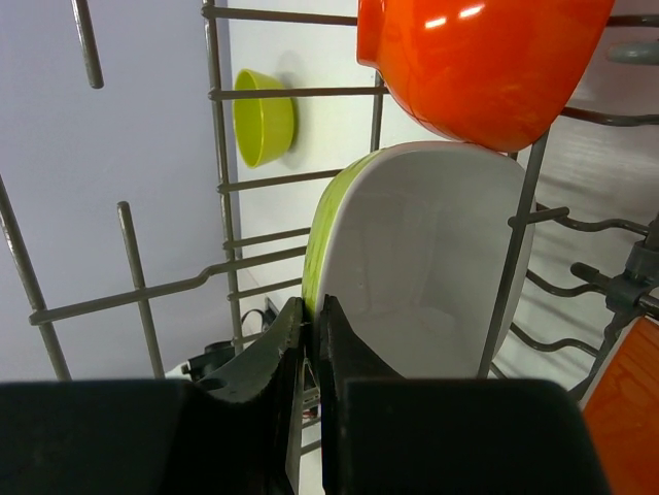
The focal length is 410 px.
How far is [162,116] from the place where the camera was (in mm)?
673

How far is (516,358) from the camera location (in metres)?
0.251

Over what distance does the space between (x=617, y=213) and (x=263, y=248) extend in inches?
20.81

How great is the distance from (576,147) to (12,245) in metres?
0.246

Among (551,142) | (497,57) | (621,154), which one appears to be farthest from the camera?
(551,142)

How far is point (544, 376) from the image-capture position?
23.5 centimetres

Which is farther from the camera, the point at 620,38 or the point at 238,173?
the point at 238,173

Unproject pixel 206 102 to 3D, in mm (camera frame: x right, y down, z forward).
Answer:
(-215, -254, 697)

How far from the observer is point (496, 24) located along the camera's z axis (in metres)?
0.113

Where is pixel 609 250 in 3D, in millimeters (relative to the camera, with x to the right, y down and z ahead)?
(132, 0, 192)

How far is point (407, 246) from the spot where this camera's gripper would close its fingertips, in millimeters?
44

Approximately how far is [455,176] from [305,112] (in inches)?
12.80

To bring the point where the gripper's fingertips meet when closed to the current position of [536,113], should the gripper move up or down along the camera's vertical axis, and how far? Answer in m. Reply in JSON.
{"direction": "up", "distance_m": 0.061}

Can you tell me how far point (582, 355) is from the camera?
8.29 inches

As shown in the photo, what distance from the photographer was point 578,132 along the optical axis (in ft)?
0.642

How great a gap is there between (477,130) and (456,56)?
0.025 metres

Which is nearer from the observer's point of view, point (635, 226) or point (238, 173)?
point (635, 226)

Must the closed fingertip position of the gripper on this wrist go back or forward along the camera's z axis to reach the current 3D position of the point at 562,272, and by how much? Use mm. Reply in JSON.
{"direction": "forward", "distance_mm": 66}

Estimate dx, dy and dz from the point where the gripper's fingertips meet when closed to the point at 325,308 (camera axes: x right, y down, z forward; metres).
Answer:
(0.003, -0.001, -0.023)

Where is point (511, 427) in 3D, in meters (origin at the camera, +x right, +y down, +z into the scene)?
(0.014, 0.014, 0.031)

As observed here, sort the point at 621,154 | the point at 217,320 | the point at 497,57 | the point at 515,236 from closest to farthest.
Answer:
1. the point at 497,57
2. the point at 515,236
3. the point at 621,154
4. the point at 217,320

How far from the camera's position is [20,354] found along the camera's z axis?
71.3 centimetres

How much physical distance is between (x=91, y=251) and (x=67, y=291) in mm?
85

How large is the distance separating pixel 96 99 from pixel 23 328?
0.414m

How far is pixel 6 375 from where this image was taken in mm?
715

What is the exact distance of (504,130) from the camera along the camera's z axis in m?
0.130
